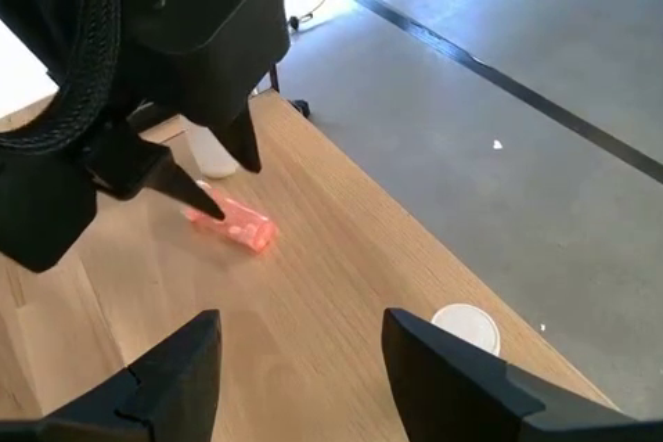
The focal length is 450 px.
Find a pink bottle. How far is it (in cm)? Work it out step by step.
Location: (247, 227)
Edge pixels: (222, 234), (240, 202)
Span in the image = √((240 − 222)² + (234 − 202)²) = 37 px
Actual span ≈ 2.6 cm
Distance from the camera = focal length × actual span / span in the image = 450 × 2.6 / 37 = 31.6 cm
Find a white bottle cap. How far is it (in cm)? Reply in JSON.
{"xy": [458, 317], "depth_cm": 18.1}
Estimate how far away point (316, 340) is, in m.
0.248
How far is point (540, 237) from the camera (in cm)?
135.0
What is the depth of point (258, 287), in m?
0.272
